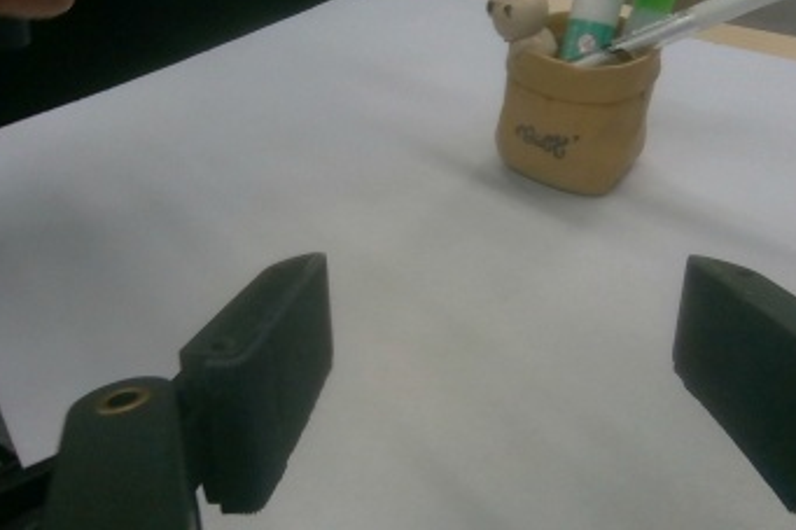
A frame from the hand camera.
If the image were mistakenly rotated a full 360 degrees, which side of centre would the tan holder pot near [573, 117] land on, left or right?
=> right
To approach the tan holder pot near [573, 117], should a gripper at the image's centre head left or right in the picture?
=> right
